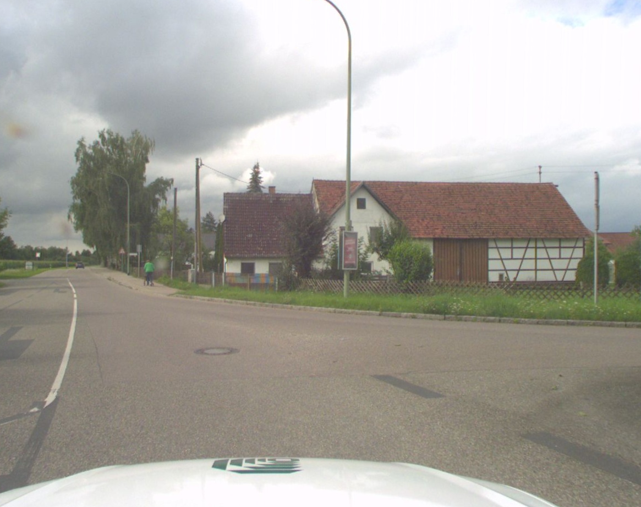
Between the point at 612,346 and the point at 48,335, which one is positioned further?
the point at 48,335

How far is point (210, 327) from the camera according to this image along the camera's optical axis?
12.0m

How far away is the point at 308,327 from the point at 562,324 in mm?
6119

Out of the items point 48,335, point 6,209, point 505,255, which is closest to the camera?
point 48,335

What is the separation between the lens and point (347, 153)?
58.4 ft

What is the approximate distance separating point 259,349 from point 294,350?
60 centimetres

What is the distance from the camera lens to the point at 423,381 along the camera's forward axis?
689 centimetres

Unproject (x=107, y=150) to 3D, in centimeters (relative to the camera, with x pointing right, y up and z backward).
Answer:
(-2797, 1328, -6611)

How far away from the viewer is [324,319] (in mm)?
13626

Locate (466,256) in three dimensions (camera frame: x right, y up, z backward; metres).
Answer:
(10.67, -0.22, -42.56)

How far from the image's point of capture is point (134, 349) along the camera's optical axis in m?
9.02

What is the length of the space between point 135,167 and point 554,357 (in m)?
69.2

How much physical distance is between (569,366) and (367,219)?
33.4 meters

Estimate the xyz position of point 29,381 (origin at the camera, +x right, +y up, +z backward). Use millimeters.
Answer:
(-3824, -1652, -6493)

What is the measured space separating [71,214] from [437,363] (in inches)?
2745

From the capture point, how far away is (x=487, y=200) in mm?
45362

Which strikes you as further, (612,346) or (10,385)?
(612,346)

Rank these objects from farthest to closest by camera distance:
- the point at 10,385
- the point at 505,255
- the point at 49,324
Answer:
the point at 505,255, the point at 49,324, the point at 10,385

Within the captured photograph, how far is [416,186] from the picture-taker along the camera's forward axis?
45728 millimetres

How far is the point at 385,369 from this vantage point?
24.8ft

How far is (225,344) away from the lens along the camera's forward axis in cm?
956

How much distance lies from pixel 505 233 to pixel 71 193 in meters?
53.2

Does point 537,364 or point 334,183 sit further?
point 334,183
